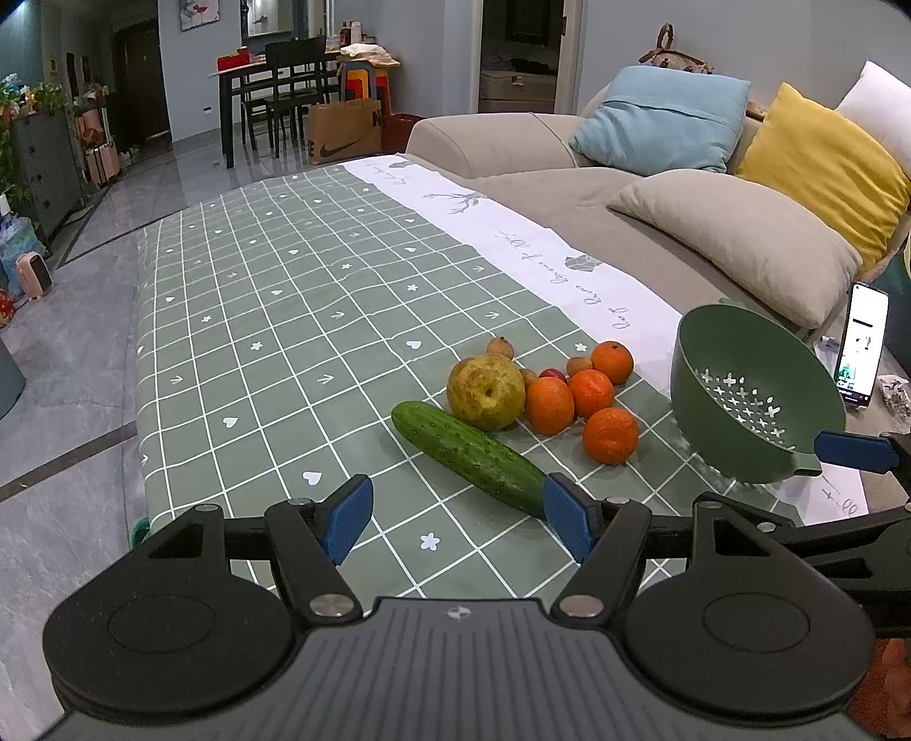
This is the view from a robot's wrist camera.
Input: Could you estimate the x, y, z coordinates of the cucumber relative to the camera? I'd like them in cm, and the axes are x right, y up, z backward.
Output: (0.9, -5.5, -29.9)
Input: What is the camera-relative position of the yellow-green pear, in cm, with the axes x right, y up, z backward?
Output: (2.1, -0.8, -31.6)
